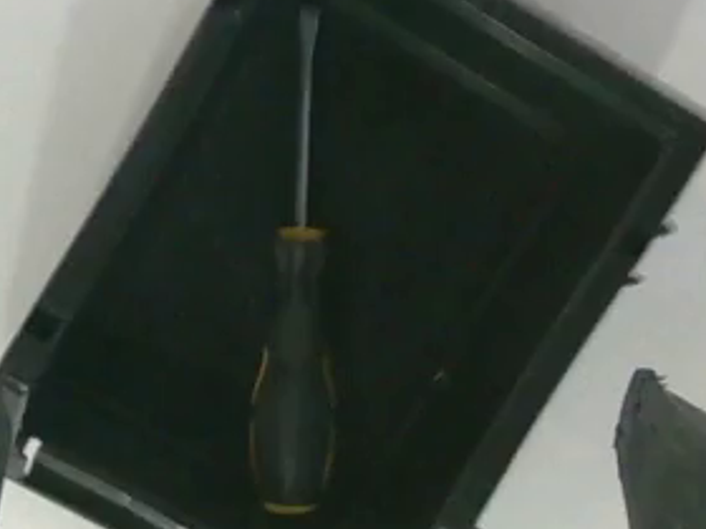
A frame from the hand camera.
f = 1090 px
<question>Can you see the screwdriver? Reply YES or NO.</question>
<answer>YES</answer>
